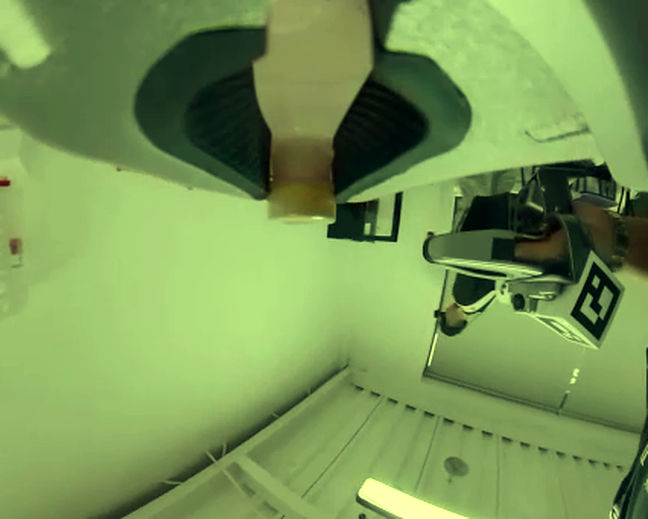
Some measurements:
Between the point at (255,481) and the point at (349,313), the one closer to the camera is the point at (255,481).
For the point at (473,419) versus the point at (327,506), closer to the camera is the point at (327,506).
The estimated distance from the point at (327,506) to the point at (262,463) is 0.73 metres.
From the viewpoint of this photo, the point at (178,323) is 1.23 metres away.
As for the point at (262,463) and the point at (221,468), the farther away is the point at (262,463).
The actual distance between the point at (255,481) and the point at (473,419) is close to 2.67 metres.
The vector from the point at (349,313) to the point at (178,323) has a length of 2.41 metres.
